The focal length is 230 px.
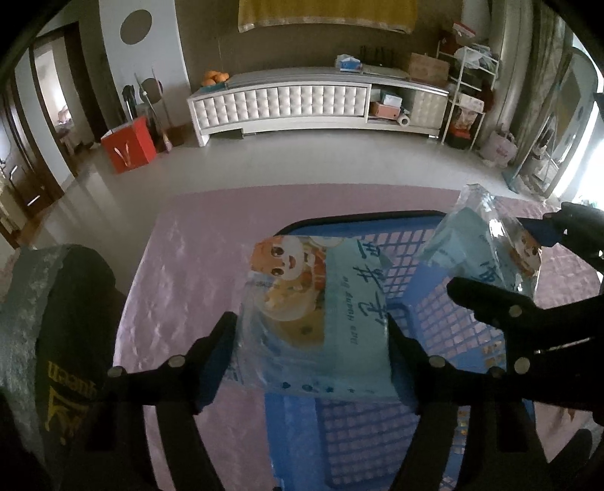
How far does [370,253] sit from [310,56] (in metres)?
1.629

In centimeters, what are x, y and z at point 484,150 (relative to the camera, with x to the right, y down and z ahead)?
(131.3, -76.3, 119.5)

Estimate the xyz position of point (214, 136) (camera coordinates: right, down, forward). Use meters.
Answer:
(-0.630, -0.817, 1.371)

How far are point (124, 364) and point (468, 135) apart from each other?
6.478 ft

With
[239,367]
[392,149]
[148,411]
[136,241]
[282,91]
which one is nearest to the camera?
[239,367]

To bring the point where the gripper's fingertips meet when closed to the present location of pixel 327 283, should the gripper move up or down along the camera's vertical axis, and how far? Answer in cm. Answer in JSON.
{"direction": "up", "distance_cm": 2.2}

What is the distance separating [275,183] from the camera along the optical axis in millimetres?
1045

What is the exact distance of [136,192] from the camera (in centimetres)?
109.8

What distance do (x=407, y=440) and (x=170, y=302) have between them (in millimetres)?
317

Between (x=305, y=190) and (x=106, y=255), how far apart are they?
1117 mm

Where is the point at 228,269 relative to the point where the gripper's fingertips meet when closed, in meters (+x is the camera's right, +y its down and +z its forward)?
(-0.098, -0.015, 0.153)

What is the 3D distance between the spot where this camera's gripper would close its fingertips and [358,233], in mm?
73

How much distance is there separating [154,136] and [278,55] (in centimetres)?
105.2

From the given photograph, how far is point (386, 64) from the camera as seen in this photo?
42.69 inches

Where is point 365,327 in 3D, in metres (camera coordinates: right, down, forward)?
(0.023, 0.029, 0.086)

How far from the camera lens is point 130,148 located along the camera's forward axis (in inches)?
43.48

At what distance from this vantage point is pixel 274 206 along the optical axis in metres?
0.344

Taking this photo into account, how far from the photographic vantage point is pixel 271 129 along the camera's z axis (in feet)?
4.181

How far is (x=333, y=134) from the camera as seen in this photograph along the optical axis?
130.5 cm

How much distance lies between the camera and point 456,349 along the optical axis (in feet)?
0.528

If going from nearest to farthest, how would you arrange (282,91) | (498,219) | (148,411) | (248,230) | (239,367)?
(239,367) < (498,219) < (148,411) < (248,230) < (282,91)

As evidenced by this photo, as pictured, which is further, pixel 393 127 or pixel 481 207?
pixel 393 127

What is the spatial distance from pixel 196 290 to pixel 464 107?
67.93 inches

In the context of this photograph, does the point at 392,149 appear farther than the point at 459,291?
Yes

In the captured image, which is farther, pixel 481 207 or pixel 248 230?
pixel 248 230

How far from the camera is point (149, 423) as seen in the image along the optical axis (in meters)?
0.165

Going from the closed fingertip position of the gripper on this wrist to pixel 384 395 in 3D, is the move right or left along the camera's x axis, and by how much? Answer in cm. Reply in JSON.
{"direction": "right", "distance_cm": 2.9}
